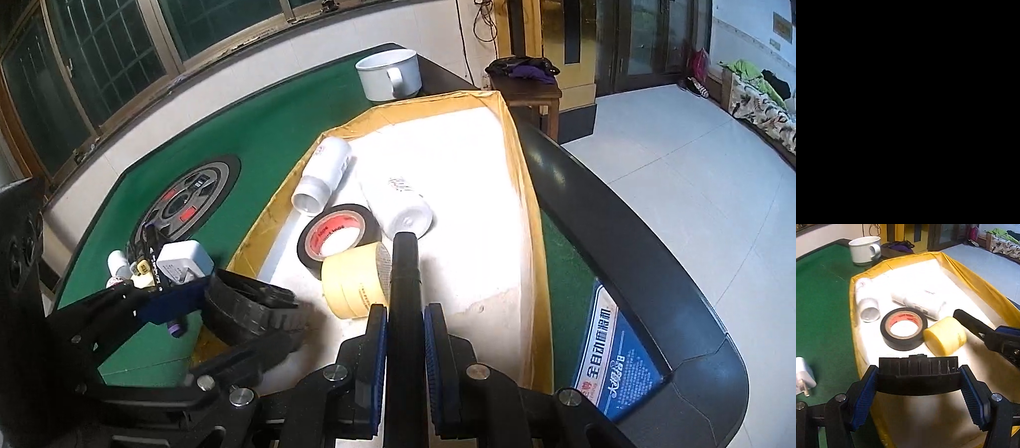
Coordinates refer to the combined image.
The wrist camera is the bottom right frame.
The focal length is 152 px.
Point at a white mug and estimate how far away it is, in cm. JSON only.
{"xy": [864, 249], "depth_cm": 31.6}
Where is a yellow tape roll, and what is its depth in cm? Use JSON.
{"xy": [945, 335], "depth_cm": 15.4}
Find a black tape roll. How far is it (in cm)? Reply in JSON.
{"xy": [903, 328], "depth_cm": 19.6}
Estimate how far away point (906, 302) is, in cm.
21.4
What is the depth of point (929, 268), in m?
0.277
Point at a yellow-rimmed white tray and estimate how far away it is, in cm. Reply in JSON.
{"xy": [987, 289], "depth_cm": 20.3}
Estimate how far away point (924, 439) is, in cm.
11.7
